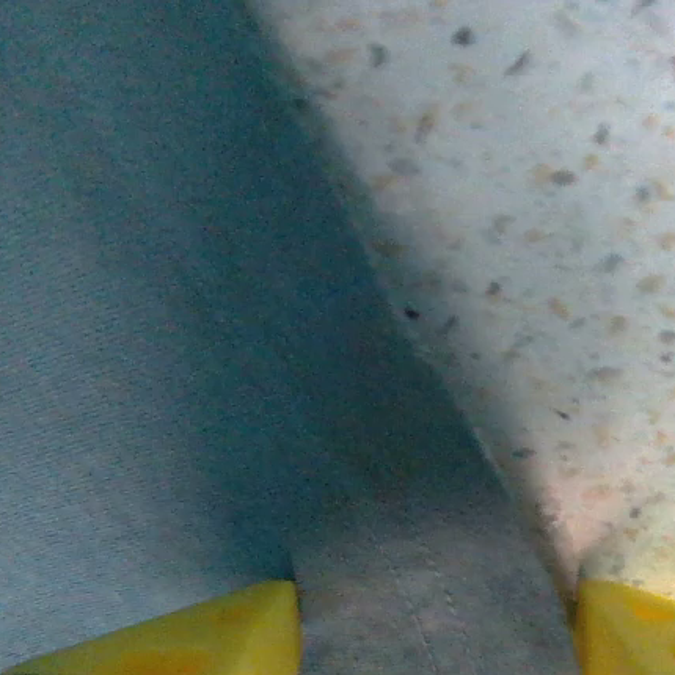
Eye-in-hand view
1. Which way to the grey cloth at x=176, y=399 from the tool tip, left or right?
left
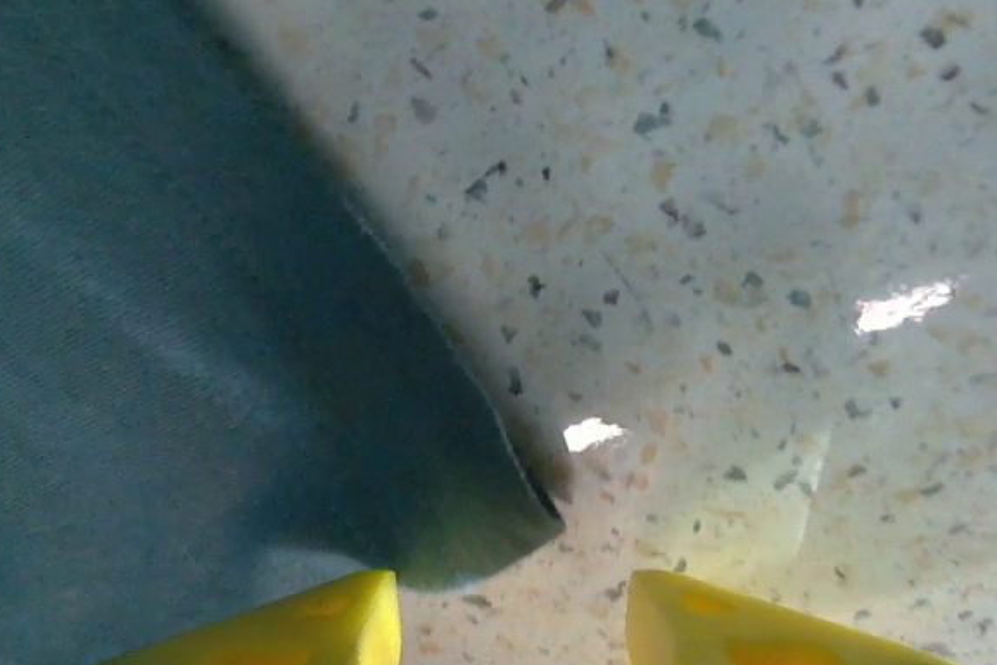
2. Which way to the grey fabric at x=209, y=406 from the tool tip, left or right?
left
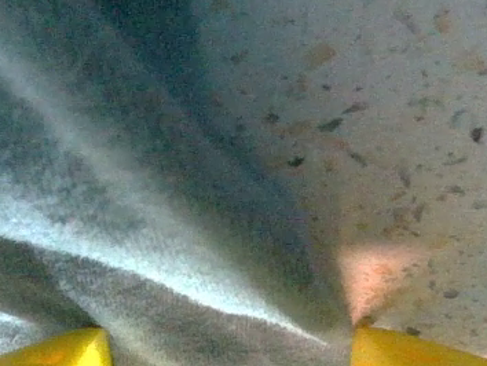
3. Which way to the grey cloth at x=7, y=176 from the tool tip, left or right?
left
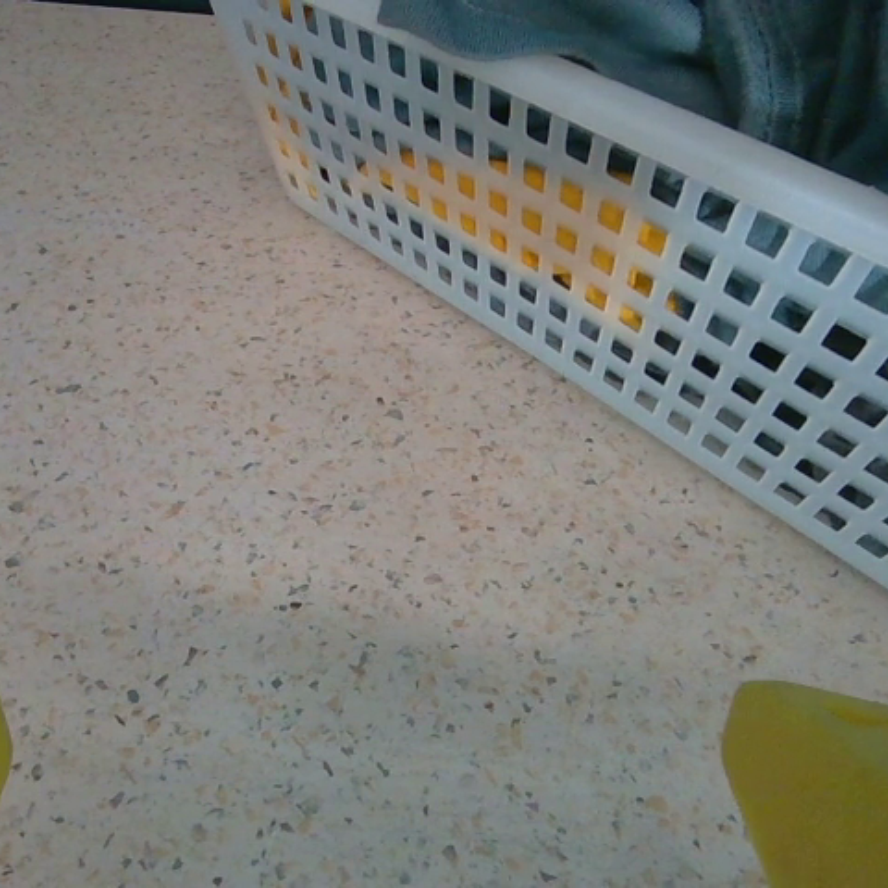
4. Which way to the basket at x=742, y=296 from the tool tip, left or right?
right
